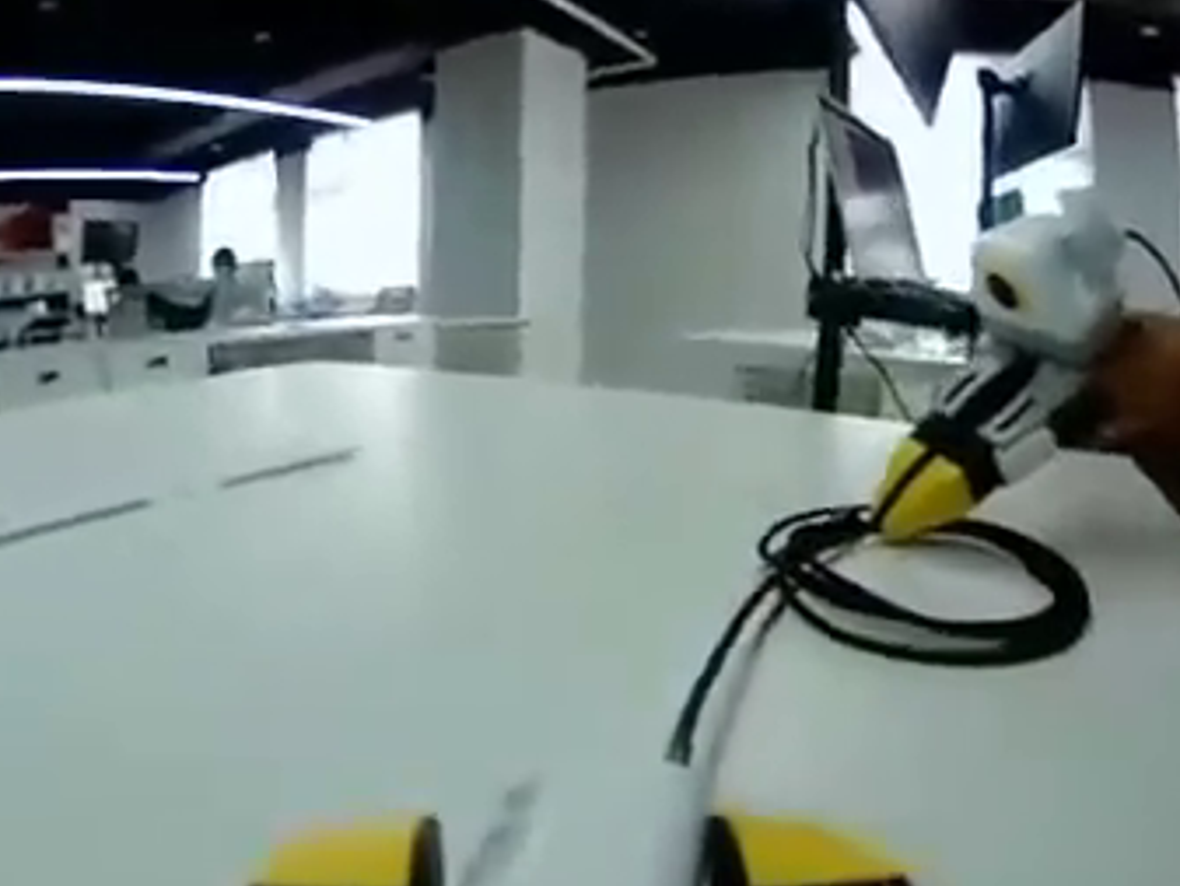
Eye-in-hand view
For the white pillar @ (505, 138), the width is one hundred five centimetres.
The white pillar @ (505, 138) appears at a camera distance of four hundred twenty-five centimetres.
